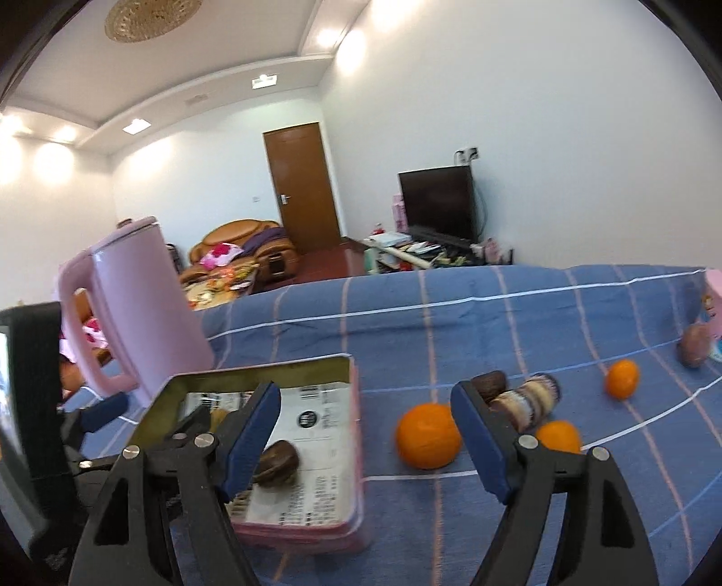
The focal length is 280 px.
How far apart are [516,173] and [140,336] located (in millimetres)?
1520

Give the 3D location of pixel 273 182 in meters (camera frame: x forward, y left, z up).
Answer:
(3.649, 1.340, 1.904)

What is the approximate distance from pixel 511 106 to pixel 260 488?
5.186 feet

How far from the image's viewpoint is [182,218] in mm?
3293

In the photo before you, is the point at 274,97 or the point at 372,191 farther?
the point at 274,97

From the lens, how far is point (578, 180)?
2.629ft

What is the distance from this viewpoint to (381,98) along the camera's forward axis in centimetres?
195.5

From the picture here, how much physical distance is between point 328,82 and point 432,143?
2.592 meters

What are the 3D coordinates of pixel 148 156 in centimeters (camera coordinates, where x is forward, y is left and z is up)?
(273.9, 326.0, 234.1)

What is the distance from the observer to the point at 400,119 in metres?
1.842

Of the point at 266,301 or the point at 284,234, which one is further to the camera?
the point at 284,234

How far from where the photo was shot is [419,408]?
0.587ft

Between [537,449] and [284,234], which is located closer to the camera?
[537,449]

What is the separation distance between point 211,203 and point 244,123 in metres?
1.314

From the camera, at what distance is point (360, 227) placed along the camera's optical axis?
353.3 centimetres

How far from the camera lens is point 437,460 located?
15.4cm

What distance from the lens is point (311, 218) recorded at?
13.293 feet
